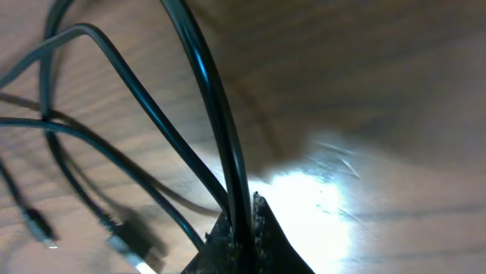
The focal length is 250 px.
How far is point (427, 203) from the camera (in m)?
0.10
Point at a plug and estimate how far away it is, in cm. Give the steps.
Position in the image: (36, 223)
Edges: (25, 209), (54, 248)
Span in the image = sqrt((54 - 25)^2 + (248 - 209)^2) = 49 px
Real span ≈ 3.1 cm
Depth = focal length * real span / span in the image = 250 * 3.1 / 49 = 15.8 cm
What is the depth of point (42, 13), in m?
0.10
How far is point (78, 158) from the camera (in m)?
0.13
